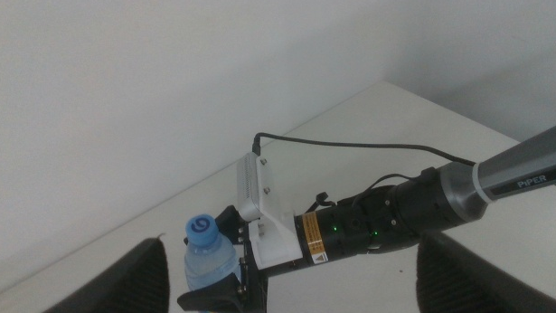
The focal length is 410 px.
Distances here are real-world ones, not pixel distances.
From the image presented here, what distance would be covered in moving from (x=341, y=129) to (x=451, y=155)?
21.0cm

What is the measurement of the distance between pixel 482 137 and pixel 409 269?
0.329 metres

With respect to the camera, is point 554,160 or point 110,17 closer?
point 554,160

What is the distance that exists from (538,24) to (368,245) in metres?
0.595

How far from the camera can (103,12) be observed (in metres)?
0.494

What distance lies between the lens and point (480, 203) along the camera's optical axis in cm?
36.6

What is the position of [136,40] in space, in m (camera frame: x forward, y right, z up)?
(0.538, -0.185, 0.152)

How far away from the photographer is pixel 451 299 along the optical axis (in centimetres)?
9.9

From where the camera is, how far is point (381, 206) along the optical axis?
1.347ft

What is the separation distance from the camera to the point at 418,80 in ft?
3.427

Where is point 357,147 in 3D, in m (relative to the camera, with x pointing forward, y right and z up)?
(0.773, 0.150, 0.018)

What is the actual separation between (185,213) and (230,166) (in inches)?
5.11

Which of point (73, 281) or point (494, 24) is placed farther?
point (494, 24)

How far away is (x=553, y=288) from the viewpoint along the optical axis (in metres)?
0.520

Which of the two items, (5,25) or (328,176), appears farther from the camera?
(328,176)

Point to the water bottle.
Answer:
[209,259]

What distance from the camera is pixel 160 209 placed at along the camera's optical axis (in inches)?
27.44

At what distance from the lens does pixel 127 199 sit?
0.653 meters
